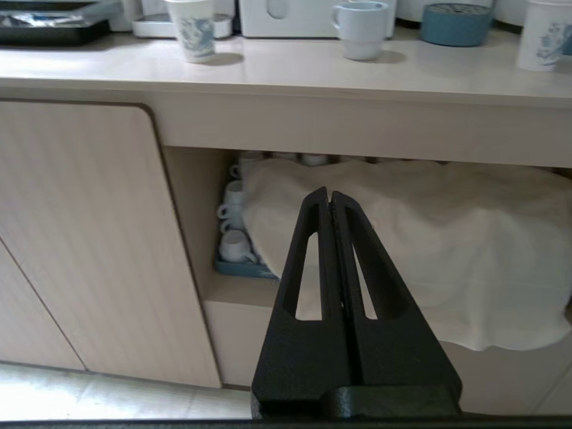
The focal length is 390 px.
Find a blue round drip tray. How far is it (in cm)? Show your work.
Location: (453, 23)
Opposite edges: (421, 23), (490, 26)
Apparent size = sqrt((490 - 421)^2 + (26 - 23)^2) = 69 px
Real size ≈ 11.6 cm
Depth = focal length * real size / apparent size = 390 * 11.6 / 69 = 65.6 cm
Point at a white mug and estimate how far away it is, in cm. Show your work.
Location: (357, 30)
Opposite edges: (336, 30), (385, 30)
Apparent size = 385 - 336 = 49 px
Real size ≈ 7.6 cm
Depth = focal length * real size / apparent size = 390 * 7.6 / 49 = 60.5 cm
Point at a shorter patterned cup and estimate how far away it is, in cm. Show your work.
Location: (193, 30)
Opposite edges: (175, 31), (214, 30)
Apparent size = sqrt((214 - 175)^2 + (31 - 30)^2) = 39 px
Real size ≈ 5.8 cm
Depth = focal length * real size / apparent size = 390 * 5.8 / 39 = 58.0 cm
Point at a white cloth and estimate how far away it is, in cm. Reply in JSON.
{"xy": [450, 238], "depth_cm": 78.2}
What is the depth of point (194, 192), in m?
0.776
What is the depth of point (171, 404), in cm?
109.0
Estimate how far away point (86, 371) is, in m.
1.170
